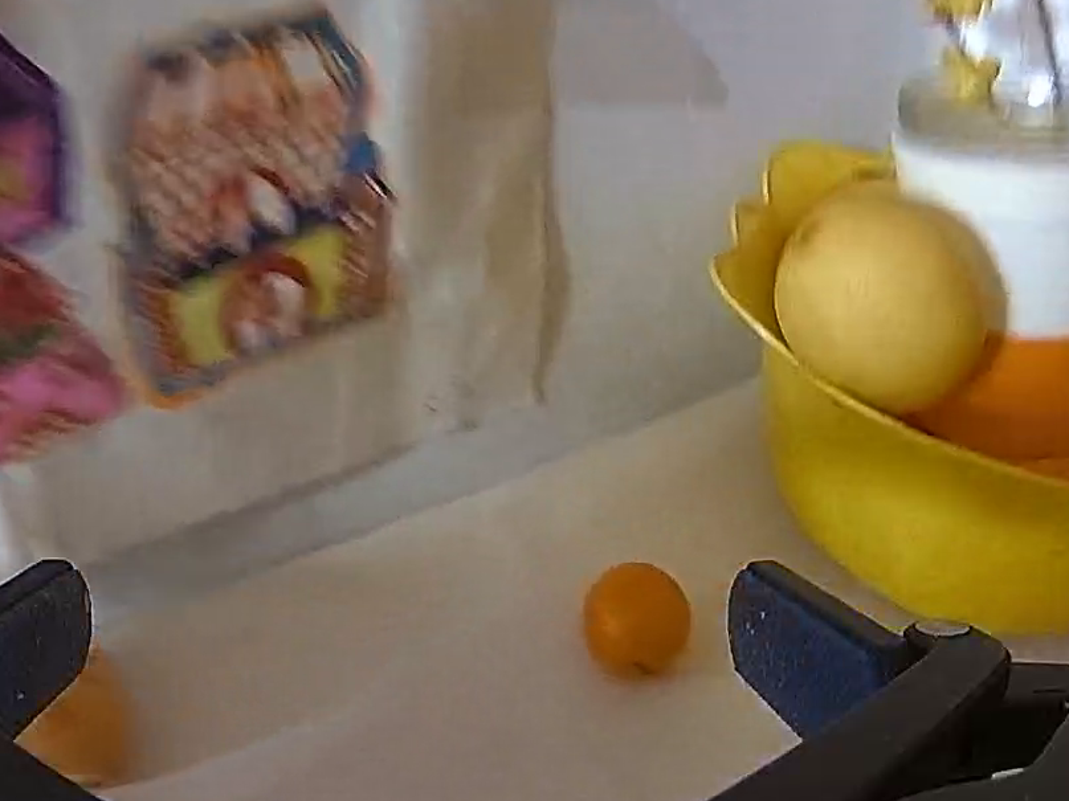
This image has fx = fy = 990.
Going straight from the yellow bowl at (968, 519) to the yellow apple at (882, 301) covers 0.07 metres.
Measured across, the small orange fruit comes to 0.03 metres.
The distance of the melon at (84, 724) from the small orange fruit at (637, 618) is about 0.16 metres.
